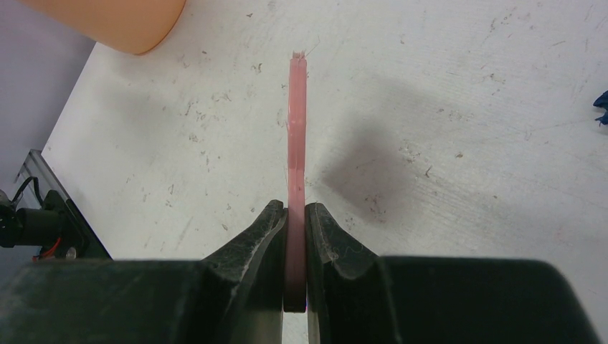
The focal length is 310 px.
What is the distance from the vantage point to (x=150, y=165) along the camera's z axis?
48.0 centimetres

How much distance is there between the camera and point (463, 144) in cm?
26.2

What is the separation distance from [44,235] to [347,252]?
25.16 inches

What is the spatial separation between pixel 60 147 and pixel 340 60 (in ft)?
2.14

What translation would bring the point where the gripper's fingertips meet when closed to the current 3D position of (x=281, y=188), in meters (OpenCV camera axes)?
(-0.019, 0.000, 0.197)

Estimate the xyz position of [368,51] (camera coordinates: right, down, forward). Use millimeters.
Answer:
(72, -128, 331)

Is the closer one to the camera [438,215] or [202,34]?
[438,215]

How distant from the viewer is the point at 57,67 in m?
0.69

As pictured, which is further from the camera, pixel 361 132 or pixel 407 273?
pixel 361 132

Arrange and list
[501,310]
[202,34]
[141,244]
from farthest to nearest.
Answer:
[202,34], [141,244], [501,310]

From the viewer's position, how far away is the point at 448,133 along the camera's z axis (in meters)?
0.27

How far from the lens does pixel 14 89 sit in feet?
2.15

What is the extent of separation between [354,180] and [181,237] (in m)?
0.25

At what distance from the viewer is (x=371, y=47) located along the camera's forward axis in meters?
0.33

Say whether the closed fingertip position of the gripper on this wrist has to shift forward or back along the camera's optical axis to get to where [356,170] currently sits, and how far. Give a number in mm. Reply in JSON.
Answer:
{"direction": "forward", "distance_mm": 156}

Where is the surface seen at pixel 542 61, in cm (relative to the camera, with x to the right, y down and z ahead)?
(19.3, -8.9, 24.7)

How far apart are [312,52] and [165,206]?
0.29 m

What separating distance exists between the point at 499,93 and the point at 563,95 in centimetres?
4.2

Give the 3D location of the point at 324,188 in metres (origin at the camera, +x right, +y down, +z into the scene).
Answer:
(0.023, 0.017, 0.319)

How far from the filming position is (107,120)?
58.6 cm

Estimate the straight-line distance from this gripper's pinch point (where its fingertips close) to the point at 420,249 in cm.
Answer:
15.8

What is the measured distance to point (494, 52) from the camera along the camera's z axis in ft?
0.87

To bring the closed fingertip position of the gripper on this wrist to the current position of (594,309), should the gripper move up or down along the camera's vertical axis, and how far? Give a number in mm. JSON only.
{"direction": "down", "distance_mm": 71}

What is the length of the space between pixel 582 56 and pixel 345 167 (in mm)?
204

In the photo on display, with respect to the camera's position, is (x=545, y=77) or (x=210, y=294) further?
(x=545, y=77)

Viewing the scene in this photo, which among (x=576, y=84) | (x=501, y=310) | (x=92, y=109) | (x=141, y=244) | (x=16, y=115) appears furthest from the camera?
(x=16, y=115)

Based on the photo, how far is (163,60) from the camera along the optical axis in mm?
535
